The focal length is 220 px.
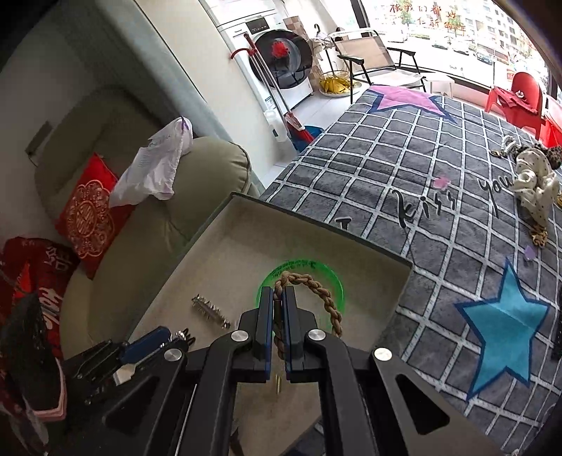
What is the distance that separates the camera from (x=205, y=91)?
71.3 cm

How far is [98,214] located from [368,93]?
0.929m

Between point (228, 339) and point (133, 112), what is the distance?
1.080 meters

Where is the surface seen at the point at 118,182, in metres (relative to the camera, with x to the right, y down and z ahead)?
(-0.537, -0.197, 0.583)

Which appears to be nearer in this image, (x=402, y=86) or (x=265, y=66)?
(x=265, y=66)

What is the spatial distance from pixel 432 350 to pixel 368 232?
0.126m

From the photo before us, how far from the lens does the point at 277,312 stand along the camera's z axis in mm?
117

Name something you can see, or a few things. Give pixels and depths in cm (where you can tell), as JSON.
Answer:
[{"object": "braided brown rope bracelet", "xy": [325, 298]}, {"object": "tray", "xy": [316, 225], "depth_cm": 18.5}, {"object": "green bangle", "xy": [336, 283]}]

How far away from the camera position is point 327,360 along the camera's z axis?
0.209 feet

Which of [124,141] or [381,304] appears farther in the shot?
[124,141]

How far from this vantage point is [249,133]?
1015mm

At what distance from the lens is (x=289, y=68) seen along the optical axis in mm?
1247

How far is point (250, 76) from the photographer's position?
3.177 ft

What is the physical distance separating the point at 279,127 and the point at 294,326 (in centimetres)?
130.5

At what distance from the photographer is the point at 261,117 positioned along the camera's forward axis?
1.031m

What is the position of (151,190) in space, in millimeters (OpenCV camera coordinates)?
(-269, -108, 410)

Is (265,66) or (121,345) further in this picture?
(265,66)

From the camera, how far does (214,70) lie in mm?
698
